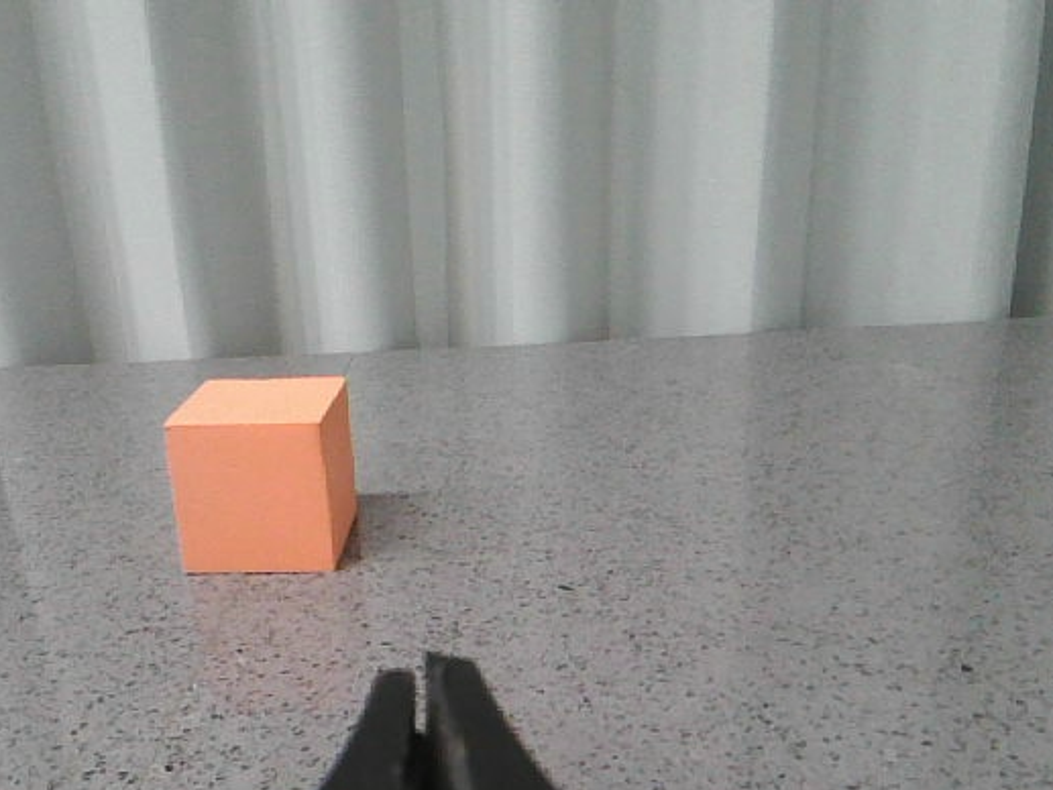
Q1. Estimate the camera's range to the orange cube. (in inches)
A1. 14.7 in

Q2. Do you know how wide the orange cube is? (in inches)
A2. 2.9 in

